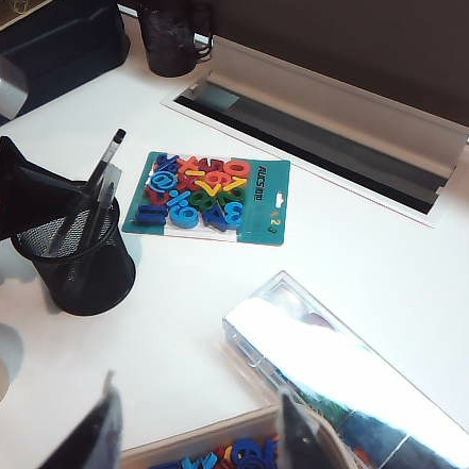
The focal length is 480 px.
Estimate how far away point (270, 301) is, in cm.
42.7
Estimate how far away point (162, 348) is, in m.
0.442
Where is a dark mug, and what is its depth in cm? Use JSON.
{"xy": [170, 17], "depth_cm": 65.7}
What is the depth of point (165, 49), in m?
0.691
